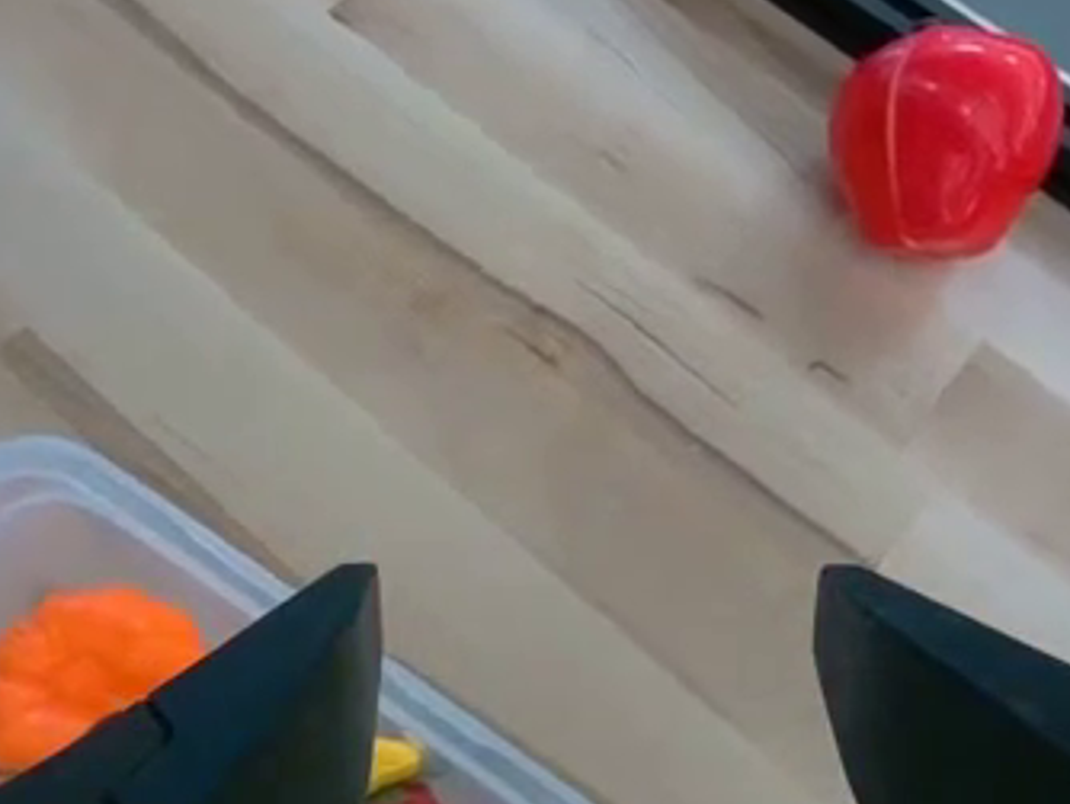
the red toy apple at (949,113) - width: 56 mm
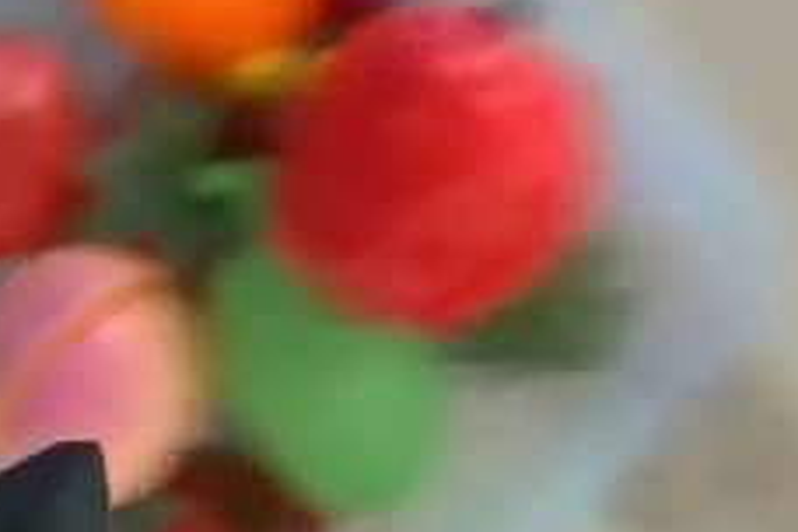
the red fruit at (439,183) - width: 55 mm
